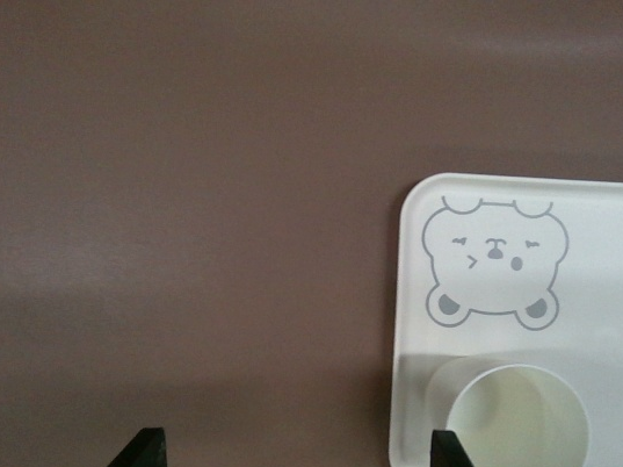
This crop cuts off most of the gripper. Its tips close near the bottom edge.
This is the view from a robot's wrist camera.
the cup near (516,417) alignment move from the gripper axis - Right 14.3 cm; down 4.4 cm.
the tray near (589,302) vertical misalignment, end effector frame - Up 3.6 cm.
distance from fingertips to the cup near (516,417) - 20.9 cm.
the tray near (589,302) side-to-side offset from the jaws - Right 19.6 cm.
